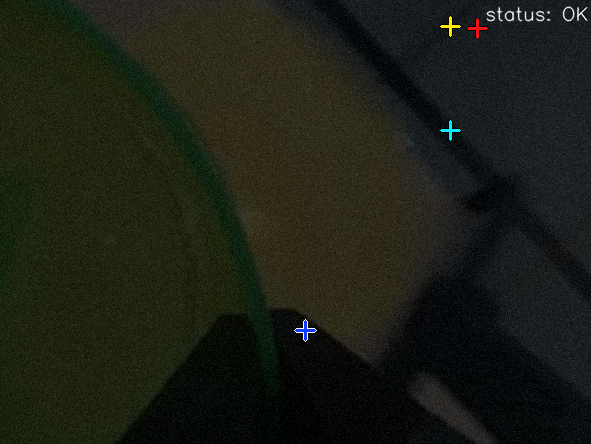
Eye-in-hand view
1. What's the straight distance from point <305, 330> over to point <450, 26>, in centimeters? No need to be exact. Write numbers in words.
two hundred one centimetres
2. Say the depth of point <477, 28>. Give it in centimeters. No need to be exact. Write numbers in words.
two hundred seven centimetres
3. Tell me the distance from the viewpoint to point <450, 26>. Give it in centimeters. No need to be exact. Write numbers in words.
two hundred two centimetres
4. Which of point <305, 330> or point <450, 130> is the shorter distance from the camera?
point <305, 330>
